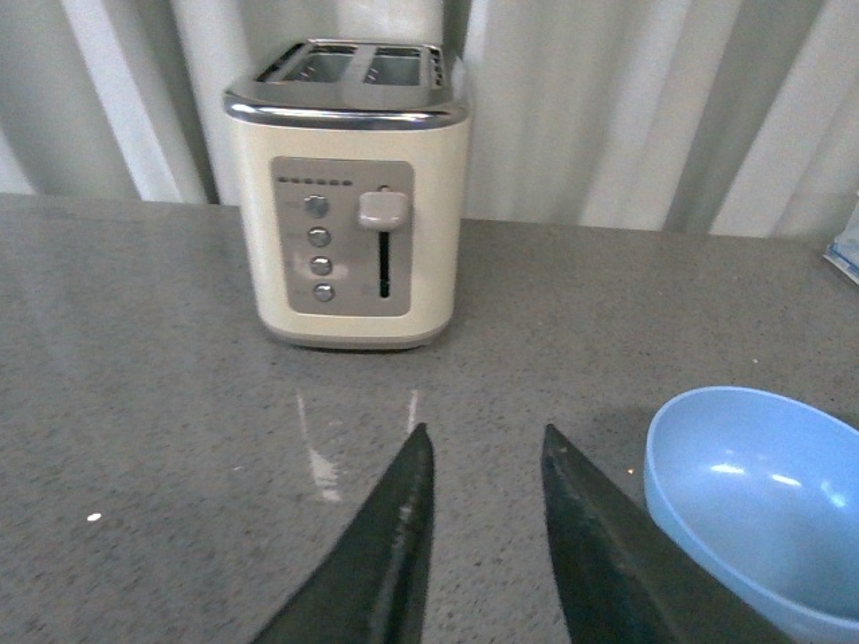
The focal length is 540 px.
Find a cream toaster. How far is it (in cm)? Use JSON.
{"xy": [350, 128], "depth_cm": 30.2}
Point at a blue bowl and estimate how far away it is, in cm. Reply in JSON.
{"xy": [753, 472], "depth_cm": 30.9}
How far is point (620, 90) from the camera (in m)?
0.526
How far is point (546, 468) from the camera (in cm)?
9.1
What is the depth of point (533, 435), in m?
0.351
